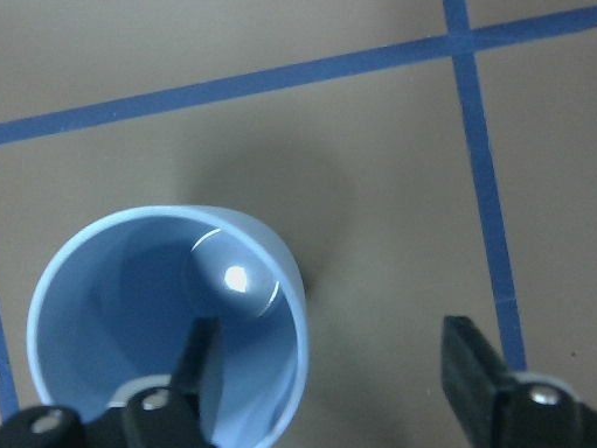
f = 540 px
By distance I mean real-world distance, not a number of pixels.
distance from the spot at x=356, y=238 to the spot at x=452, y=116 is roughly 7 cm
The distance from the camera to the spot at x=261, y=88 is 25 cm.
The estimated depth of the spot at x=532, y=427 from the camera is 10 cm.
